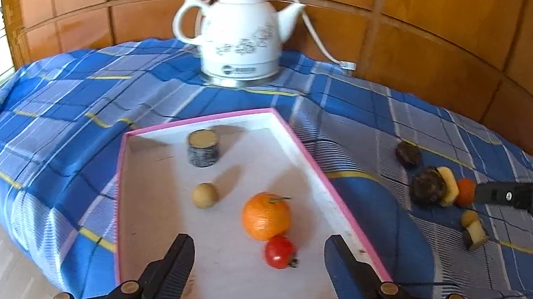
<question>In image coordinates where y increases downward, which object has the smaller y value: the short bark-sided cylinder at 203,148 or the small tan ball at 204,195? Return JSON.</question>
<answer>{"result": "the short bark-sided cylinder"}</answer>
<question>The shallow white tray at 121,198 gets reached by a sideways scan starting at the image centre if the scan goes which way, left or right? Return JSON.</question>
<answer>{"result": "left"}</answer>
